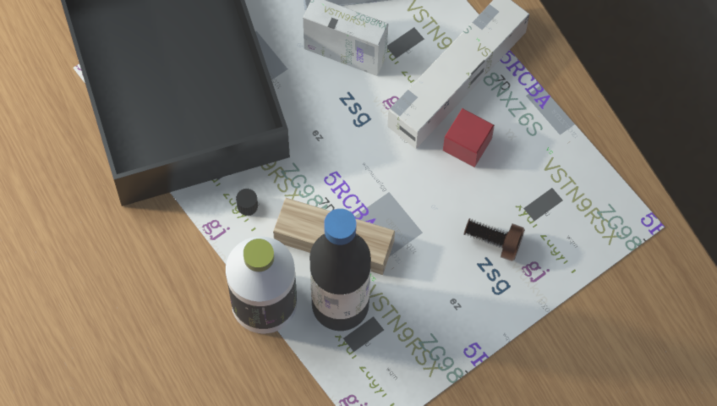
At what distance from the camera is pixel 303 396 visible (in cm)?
191.8

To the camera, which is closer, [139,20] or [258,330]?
[258,330]

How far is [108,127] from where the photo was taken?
202.3 centimetres

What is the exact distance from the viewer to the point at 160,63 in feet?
6.733

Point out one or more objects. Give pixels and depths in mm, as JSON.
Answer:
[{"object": "bottle", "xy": [340, 273], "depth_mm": 1799}]

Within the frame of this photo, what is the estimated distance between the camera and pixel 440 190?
2.002 metres

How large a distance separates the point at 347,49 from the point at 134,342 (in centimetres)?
38.8

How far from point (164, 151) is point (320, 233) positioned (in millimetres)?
201

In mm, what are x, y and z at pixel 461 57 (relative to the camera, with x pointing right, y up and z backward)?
(110, 156, -2011)

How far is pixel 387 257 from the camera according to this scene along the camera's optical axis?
1.959 m

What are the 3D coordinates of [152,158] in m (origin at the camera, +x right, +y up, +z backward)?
(-0.221, 0.048, -2.010)

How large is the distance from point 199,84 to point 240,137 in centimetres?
7.8

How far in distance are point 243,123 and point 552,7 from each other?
84.4 cm

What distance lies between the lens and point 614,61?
261.0 centimetres

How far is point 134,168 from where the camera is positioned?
2.005m

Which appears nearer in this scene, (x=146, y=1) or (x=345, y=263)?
(x=345, y=263)

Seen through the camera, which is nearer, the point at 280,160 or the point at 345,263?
the point at 345,263

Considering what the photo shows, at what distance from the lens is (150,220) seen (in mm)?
1988
